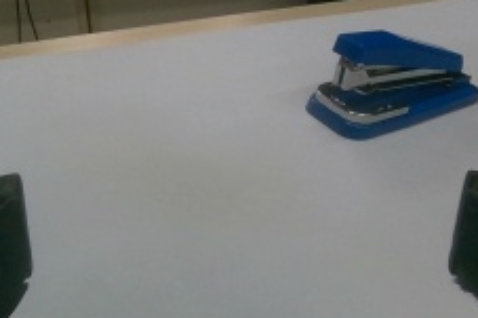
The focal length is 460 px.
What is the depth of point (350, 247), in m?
0.221
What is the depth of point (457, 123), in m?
0.322
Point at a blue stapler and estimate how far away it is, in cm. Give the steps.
Position in the image: (399, 83)
Opposite edges: (392, 34), (392, 129)
Apparent span = 129 - 34 = 95 px
Physical span ≈ 6.3 cm
Depth = focal length · physical span / apparent span = 460 · 6.3 / 95 = 30.5 cm
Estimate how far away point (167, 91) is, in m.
0.353
